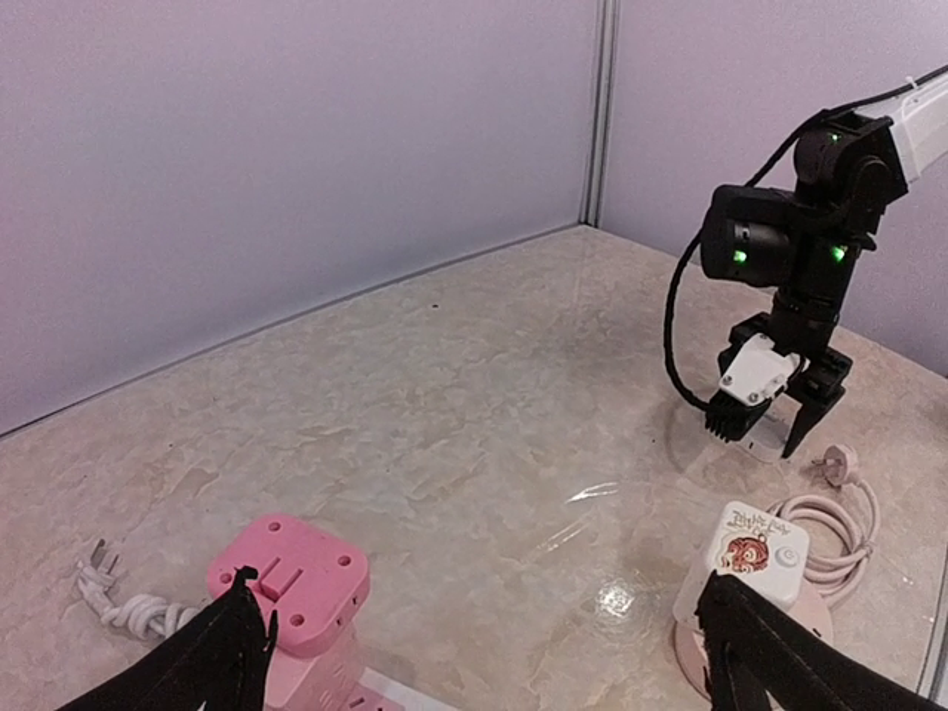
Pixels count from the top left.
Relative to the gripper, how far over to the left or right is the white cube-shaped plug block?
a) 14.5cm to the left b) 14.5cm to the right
b

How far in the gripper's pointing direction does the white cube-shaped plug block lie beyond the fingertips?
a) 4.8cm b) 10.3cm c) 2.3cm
b

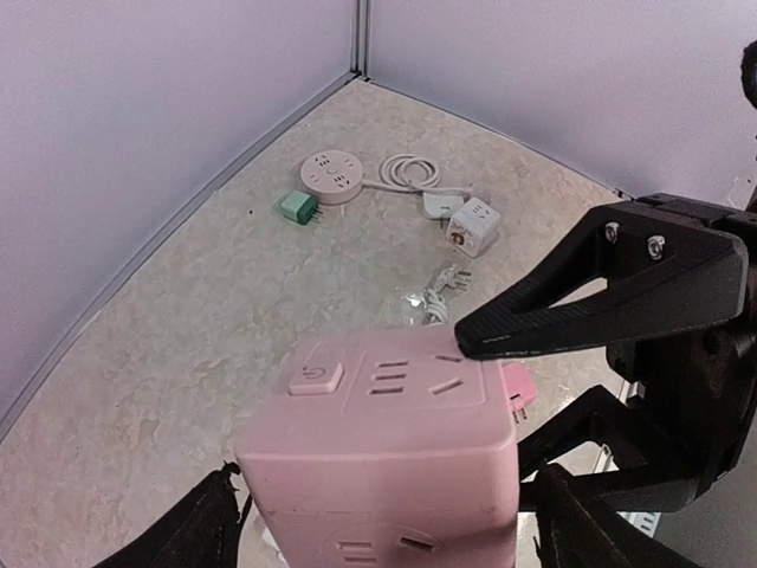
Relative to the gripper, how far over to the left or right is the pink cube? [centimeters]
0.2cm to the left

